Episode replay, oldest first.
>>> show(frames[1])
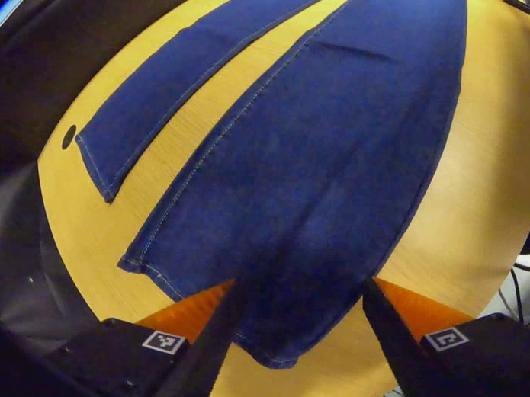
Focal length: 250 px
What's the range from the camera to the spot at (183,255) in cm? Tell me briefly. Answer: Somewhere near 18.8 cm.
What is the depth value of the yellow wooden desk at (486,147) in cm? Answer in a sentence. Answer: The depth is 13.9 cm.
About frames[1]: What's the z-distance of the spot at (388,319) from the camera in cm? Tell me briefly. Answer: Roughly 9.2 cm from the viewpoint.
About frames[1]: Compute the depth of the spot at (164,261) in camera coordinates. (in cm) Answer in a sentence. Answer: It's about 19.2 cm away.
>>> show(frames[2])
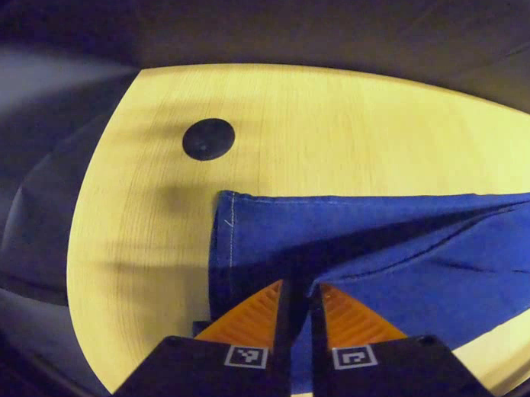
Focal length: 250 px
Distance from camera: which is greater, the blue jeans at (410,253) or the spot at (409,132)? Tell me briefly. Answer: The spot at (409,132), by depth.
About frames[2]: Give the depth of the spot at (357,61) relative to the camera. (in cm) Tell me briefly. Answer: Somewhere near 24.6 cm.
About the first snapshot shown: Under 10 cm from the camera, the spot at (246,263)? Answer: No.
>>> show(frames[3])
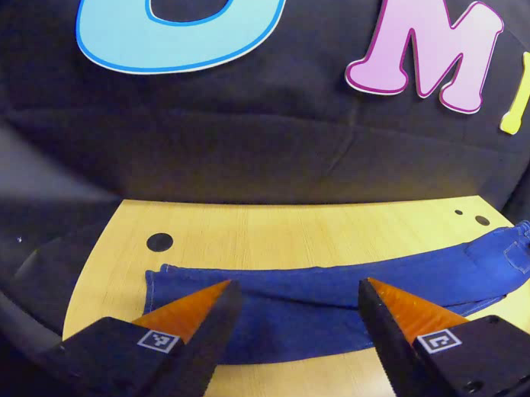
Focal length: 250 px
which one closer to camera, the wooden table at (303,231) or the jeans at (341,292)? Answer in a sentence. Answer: The closer one is the jeans.
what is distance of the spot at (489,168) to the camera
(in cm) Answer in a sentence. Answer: That's 49.7 cm.
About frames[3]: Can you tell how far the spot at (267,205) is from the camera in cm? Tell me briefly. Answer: 54.9 cm, roughly.
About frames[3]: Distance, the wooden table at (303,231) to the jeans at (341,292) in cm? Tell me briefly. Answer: ~17.0 cm
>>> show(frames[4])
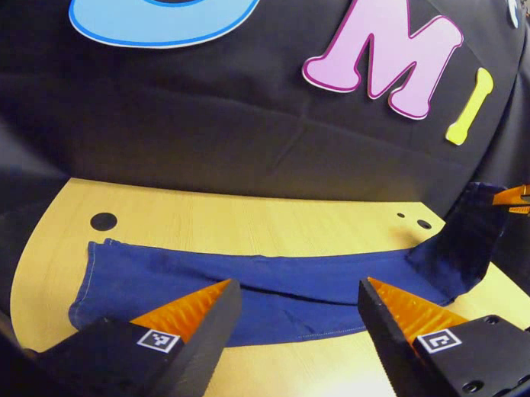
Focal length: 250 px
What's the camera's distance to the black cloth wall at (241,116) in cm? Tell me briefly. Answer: Somewhere near 38.7 cm.
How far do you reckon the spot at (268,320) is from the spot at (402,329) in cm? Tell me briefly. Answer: approx 26.9 cm
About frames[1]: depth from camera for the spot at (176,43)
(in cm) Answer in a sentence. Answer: The camera is 29.8 cm from the spot at (176,43).
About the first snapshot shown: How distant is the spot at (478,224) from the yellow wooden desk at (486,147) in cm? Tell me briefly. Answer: ~7.9 cm
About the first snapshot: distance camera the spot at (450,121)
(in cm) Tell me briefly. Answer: Roughly 15.2 cm from the viewpoint.
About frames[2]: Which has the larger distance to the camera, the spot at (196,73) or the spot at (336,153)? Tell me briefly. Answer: The spot at (196,73), by depth.
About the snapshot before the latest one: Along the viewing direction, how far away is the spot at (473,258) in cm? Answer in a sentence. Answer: Its depth is about 38.6 cm.
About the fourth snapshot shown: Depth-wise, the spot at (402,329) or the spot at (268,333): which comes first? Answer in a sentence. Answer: The spot at (402,329) sits closer.
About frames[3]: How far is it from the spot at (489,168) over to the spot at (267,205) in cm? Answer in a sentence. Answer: I get 67.5 cm.
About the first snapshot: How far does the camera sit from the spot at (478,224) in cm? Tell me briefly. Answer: Somewhere near 13.3 cm.
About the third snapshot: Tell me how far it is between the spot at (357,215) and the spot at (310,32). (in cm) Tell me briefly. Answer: About 44.3 cm apart.
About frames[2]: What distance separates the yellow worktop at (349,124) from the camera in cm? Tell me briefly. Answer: 25.3 cm or so.
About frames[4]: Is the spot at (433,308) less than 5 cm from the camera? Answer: No.
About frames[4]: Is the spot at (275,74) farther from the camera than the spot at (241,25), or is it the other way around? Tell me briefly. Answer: the spot at (275,74)
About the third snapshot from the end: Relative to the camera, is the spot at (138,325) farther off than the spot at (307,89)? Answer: No.
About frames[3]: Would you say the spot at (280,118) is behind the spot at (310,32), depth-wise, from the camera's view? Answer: Yes.
